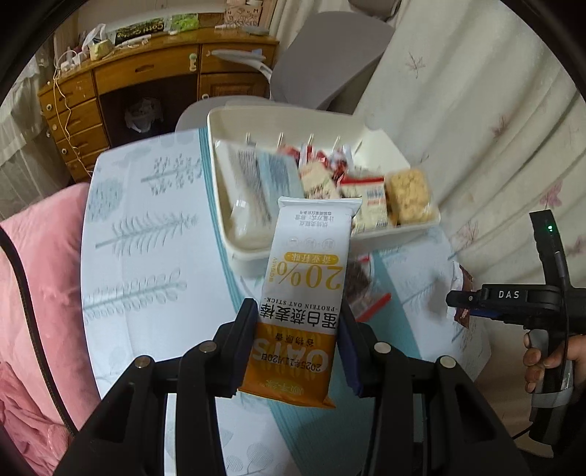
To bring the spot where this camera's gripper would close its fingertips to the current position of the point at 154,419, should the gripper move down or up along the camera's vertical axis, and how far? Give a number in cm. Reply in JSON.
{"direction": "down", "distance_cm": 1.8}

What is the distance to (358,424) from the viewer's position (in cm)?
21.2

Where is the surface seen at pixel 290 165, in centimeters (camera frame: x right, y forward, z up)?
(-0.2, 30.6, 11.7)

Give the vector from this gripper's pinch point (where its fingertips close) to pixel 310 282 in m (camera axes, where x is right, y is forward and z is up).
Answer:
(0.009, -0.023, 0.018)

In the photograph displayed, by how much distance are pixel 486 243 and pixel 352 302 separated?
0.33m

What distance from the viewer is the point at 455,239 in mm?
403

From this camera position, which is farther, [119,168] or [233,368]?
[119,168]

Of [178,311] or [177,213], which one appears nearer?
[178,311]

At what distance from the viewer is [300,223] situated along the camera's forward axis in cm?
12.1

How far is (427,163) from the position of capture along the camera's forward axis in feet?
1.40

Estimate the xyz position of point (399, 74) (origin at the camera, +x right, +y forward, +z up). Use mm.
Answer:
(253, 370, 409)

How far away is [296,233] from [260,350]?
0.204 ft

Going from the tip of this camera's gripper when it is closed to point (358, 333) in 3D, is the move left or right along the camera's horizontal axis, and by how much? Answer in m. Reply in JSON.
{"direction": "right", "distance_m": 0.027}

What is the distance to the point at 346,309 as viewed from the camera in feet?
0.34

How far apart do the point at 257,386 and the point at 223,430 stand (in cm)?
16.7

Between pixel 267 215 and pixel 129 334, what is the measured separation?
8.51 inches

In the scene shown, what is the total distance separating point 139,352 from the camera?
0.19 m

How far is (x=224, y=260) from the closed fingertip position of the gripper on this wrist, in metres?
0.17

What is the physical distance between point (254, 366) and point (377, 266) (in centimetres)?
27.5

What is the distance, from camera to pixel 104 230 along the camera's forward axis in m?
0.24

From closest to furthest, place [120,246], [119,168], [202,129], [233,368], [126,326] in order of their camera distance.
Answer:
1. [233,368]
2. [126,326]
3. [120,246]
4. [119,168]
5. [202,129]

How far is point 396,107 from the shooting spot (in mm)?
440

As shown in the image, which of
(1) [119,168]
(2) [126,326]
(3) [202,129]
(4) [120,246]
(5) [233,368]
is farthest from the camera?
(3) [202,129]

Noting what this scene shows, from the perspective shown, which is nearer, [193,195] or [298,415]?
[298,415]

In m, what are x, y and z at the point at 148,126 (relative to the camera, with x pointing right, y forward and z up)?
(-0.877, 1.038, 0.748)

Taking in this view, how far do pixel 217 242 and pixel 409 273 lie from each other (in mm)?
298

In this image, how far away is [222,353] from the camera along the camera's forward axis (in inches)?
2.93
